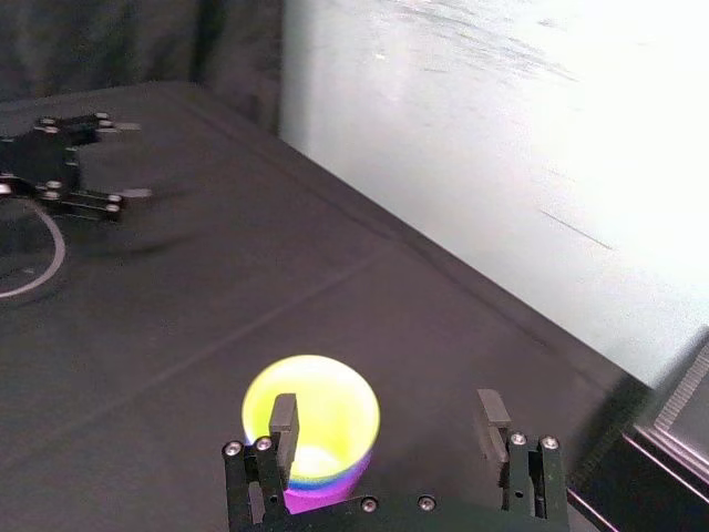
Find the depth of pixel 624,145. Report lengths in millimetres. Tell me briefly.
Seen from the camera, pixel 624,145 lies at a depth of 549 millimetres.

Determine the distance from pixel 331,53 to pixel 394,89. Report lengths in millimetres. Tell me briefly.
The real-world distance between pixel 331,53 and pixel 394,89 is approximately 192 millimetres.

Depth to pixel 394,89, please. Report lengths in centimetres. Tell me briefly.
In camera coordinates, pixel 394,89 has a depth of 80.7 centimetres.

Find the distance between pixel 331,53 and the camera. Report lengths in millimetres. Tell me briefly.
Pixel 331,53 has a depth from the camera of 901 millimetres.

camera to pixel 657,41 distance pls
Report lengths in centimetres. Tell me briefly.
From the viewpoint of this photo, pixel 657,41 is 48.6 centimetres away.

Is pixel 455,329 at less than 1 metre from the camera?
yes

